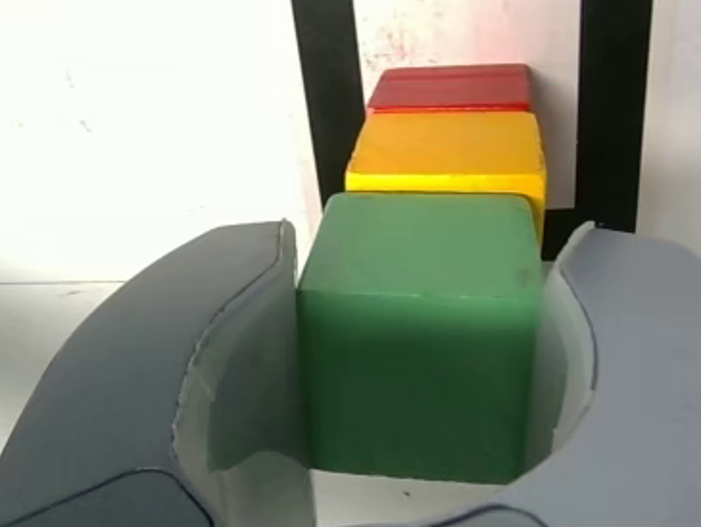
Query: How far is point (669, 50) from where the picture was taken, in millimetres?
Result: 212 mm
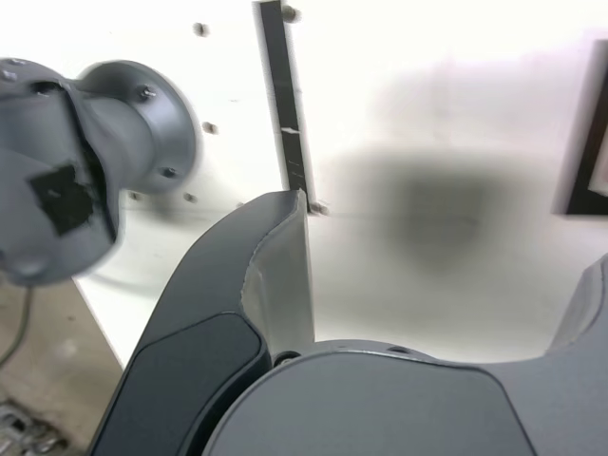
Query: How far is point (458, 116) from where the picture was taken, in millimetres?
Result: 232 mm
